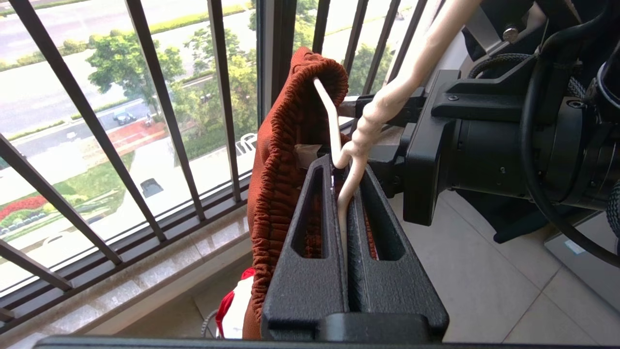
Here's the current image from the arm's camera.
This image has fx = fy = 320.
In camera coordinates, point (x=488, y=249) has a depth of 131.8 centimeters.
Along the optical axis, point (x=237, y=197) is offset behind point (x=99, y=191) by 23.8 centimeters.
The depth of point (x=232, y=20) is 56.1 centimeters.
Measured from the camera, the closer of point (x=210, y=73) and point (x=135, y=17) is point (x=135, y=17).
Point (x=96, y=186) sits 63.4 centimeters from the camera.
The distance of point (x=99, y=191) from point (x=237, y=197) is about 33.4 centimeters.
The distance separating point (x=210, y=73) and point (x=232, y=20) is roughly 10.6 centimeters.
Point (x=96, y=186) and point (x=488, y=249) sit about 139.6 centimeters from each other.
